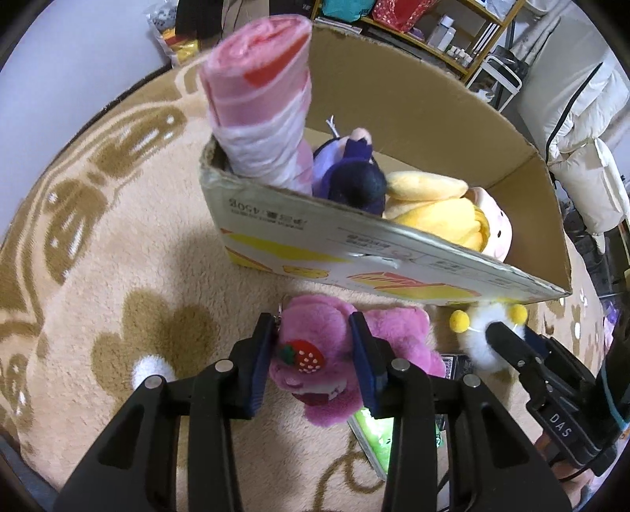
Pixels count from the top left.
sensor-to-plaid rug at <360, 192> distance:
not in view
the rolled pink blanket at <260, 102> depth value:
4.6 centimeters
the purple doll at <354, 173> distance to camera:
9.0 centimeters
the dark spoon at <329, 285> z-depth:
not in view
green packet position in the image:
<374, 437>
